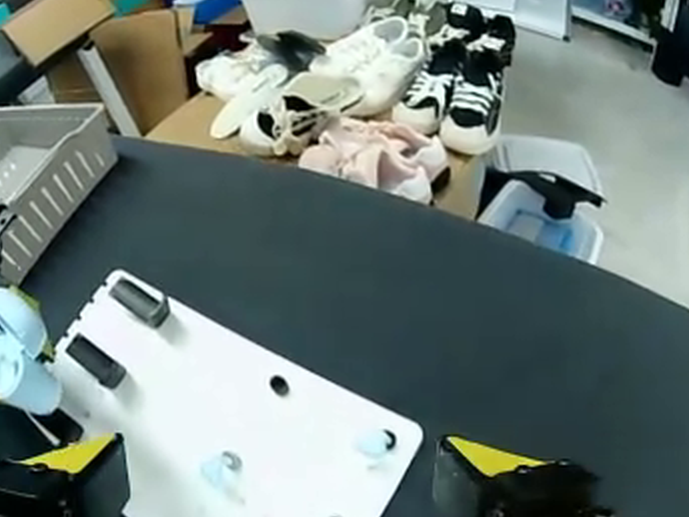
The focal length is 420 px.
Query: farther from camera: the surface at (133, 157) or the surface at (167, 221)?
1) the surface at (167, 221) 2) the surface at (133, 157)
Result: 2
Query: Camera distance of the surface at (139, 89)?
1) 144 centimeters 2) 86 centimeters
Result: 1
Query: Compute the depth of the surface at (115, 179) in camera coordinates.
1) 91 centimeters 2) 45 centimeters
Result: 2
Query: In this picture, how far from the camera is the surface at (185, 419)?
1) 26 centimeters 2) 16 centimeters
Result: 1
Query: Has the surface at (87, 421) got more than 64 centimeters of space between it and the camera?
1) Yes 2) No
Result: 2
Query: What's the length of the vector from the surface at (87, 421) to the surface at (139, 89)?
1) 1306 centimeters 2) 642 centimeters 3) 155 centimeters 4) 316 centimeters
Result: 3
